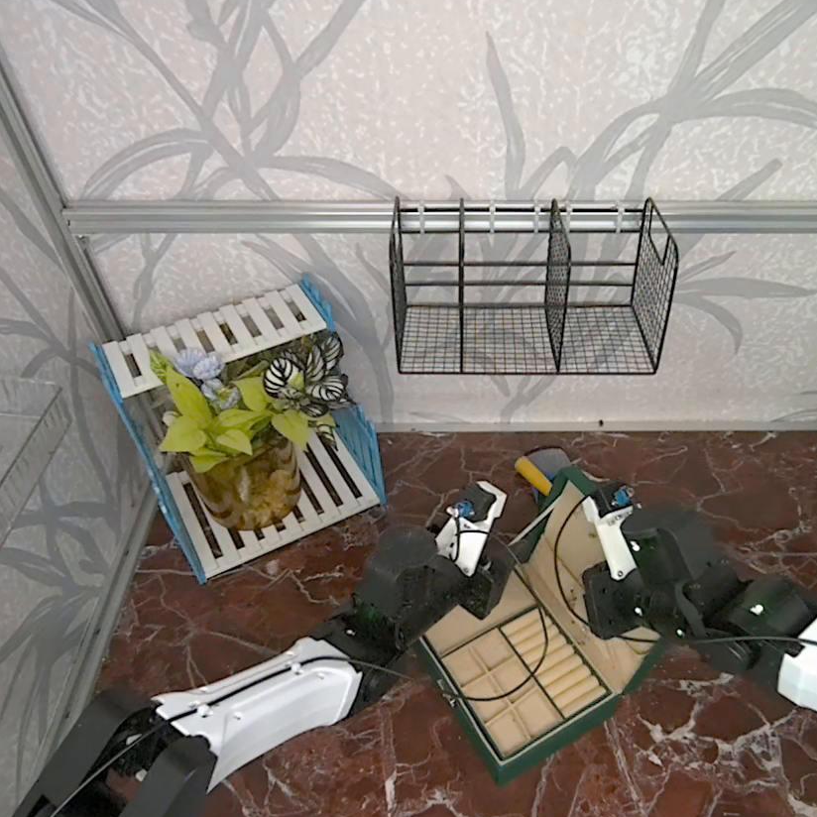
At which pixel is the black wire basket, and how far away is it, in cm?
(476, 289), 108.1 cm
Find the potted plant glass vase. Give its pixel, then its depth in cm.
(241, 430), 88.1 cm
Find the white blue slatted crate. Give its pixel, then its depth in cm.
(341, 476), 114.2 cm
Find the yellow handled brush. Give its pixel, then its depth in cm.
(539, 466), 115.4 cm
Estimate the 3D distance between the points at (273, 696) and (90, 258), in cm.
75.8
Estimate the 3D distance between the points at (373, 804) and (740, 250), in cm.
87.8
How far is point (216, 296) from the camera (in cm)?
107.9
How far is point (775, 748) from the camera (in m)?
0.89
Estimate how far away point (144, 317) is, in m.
1.10
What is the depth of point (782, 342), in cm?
115.9
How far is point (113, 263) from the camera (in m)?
1.03
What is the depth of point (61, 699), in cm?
98.2
